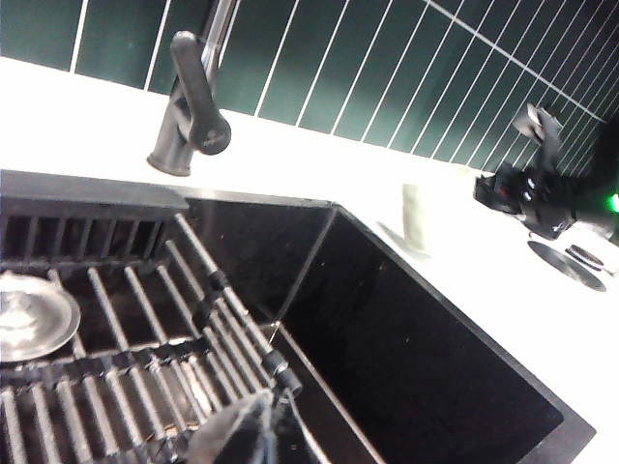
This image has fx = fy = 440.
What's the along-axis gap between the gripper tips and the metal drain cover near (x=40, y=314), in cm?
18.4
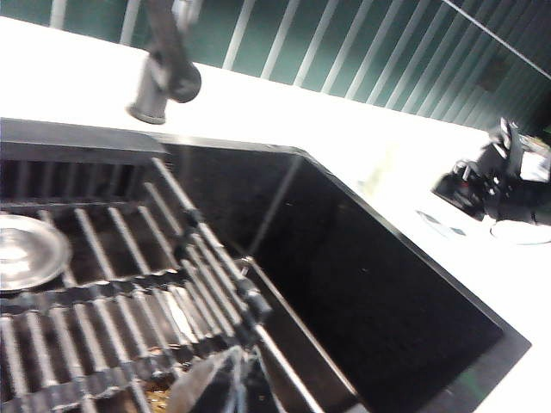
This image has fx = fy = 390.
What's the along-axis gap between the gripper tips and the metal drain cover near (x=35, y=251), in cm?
19.0
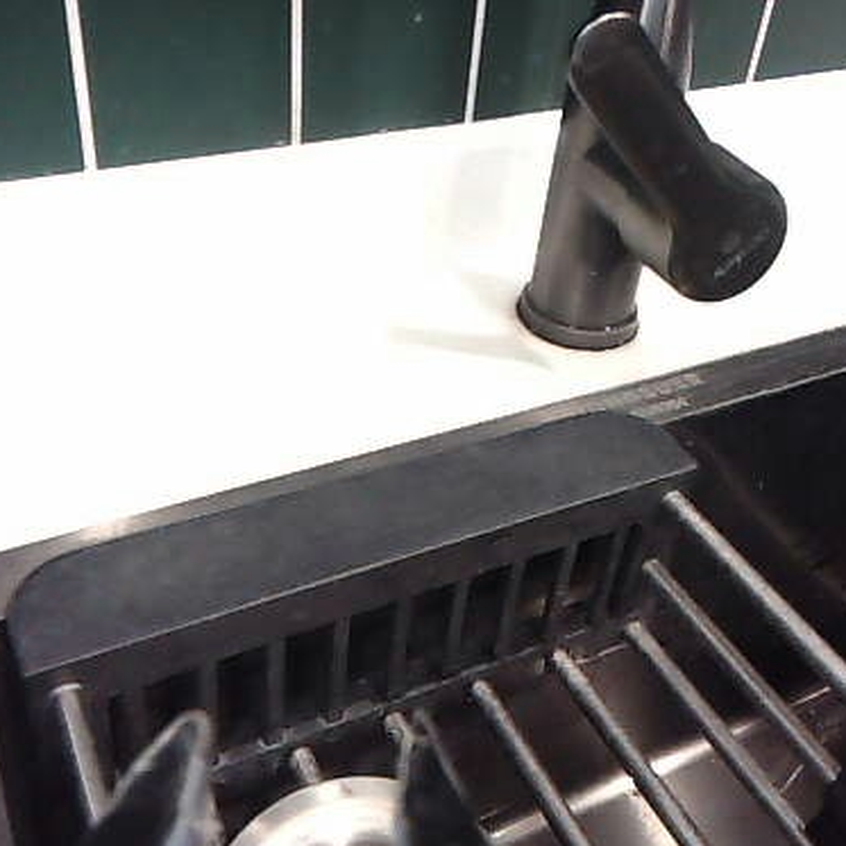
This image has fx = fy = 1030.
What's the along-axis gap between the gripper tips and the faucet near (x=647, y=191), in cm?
22.8
